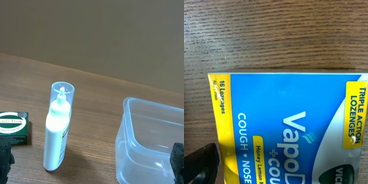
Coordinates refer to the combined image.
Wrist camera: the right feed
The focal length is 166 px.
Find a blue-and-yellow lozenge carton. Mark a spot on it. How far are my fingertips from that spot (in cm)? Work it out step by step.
Where the fingertips would meet: at (298, 152), depth ≈ 9.5 cm
Blue-and-yellow lozenge carton: at (289, 127), depth ≈ 8.3 cm
Forward = object depth - fingertip depth = 8.3 - 9.5 = -1.2 cm
Right of the fingertips ≈ -0.4 cm
Down from the fingertips ≈ -1.7 cm
Total distance = sqrt(forward^2 + right^2 + down^2) = sqrt((-1.2)^2 + (-0.4)^2 + (-1.7)^2) = 2.1 cm
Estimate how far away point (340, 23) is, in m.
0.10
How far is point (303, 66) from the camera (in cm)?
10.5
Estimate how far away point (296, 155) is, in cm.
8.6
